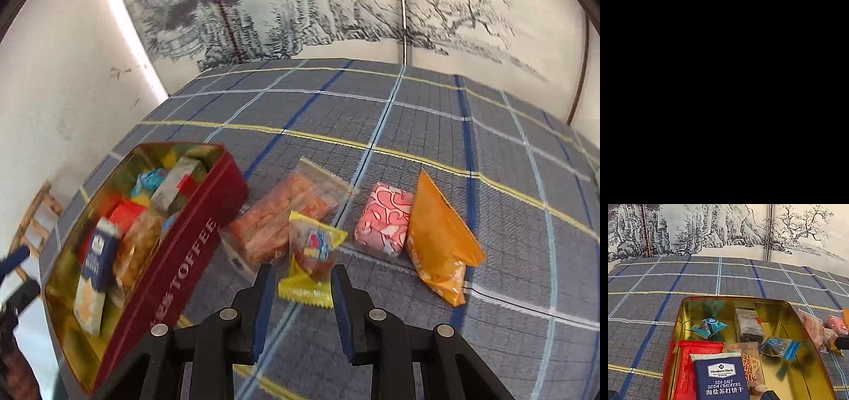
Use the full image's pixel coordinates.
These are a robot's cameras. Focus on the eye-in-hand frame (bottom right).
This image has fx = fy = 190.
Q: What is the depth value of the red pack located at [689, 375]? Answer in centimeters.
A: I'd say 19.9 cm.
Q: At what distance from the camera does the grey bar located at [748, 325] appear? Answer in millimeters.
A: The grey bar located at [748, 325] sits about 275 mm away.
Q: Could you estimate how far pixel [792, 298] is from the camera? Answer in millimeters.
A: That's 431 mm.
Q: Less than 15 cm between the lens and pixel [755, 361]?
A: no
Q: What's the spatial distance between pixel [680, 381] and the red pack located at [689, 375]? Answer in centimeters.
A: Close to 1.3 cm.
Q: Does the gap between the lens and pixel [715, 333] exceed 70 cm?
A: no
